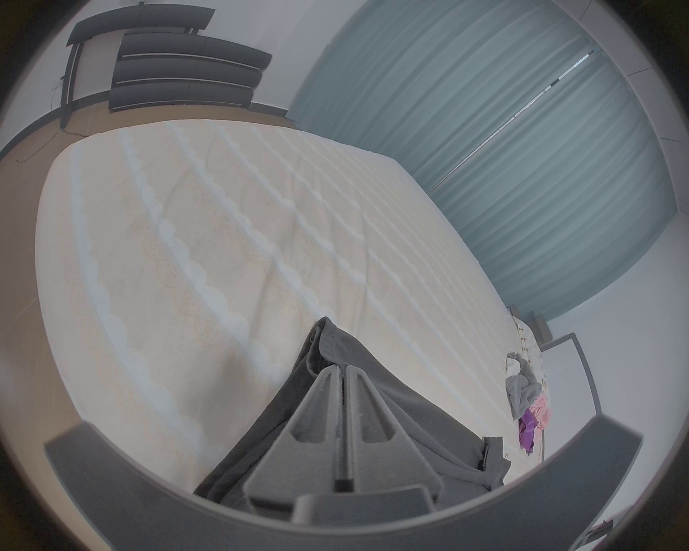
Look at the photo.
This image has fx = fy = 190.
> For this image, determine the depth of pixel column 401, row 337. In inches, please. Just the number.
9.8
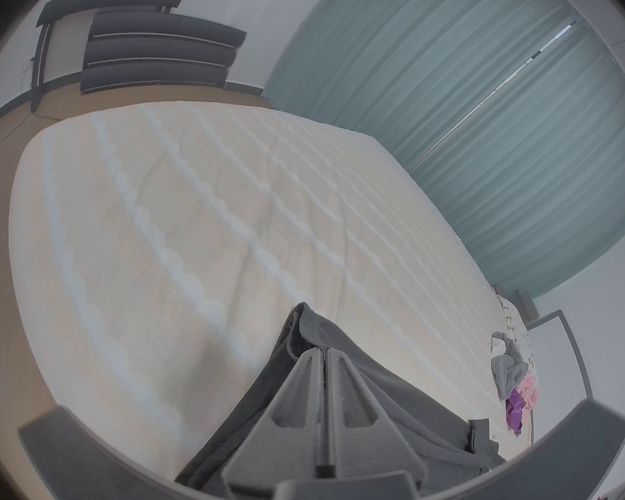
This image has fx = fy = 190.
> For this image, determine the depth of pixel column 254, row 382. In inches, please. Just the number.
4.9
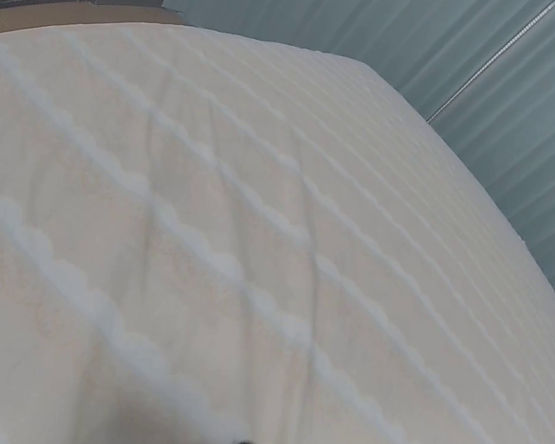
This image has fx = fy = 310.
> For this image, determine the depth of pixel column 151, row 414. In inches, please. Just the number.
4.5
